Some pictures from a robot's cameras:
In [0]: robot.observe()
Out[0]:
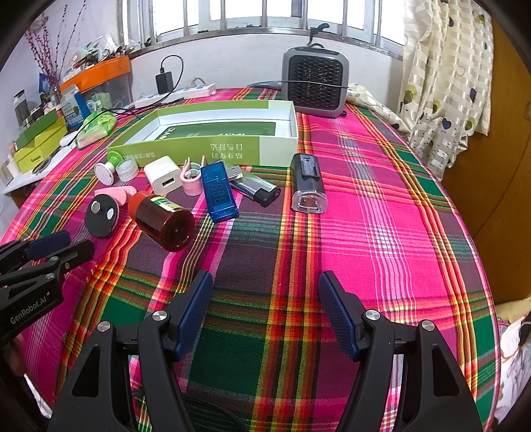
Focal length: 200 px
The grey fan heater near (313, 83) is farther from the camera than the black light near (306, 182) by 119 mm.
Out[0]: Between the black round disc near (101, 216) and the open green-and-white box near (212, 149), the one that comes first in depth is the black round disc.
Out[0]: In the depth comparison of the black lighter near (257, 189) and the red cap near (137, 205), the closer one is the red cap.
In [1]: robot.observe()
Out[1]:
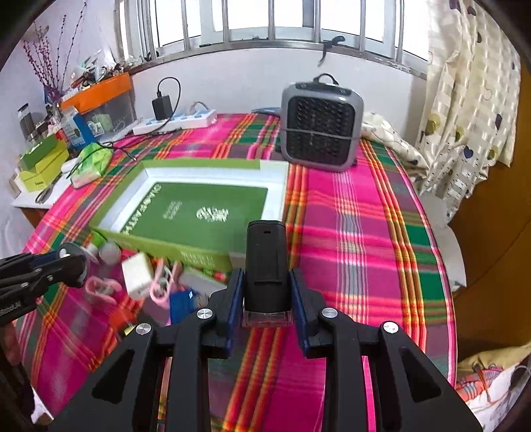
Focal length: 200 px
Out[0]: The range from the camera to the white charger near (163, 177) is 169 mm.
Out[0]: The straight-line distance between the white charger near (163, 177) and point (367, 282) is 188 mm.
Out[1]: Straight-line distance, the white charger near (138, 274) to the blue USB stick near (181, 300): 56 mm.
